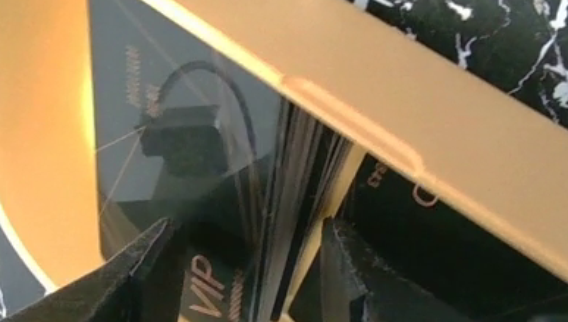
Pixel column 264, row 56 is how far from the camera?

Roughly 3.9 in

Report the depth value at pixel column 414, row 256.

Roughly 5.7 in

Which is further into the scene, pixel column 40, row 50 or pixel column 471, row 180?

Pixel column 40, row 50

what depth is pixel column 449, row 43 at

Roughly 5.0 in

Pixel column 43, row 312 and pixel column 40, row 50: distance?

Roughly 3.5 in

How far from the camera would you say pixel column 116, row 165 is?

Roughly 6.3 in

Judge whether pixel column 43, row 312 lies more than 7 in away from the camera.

No

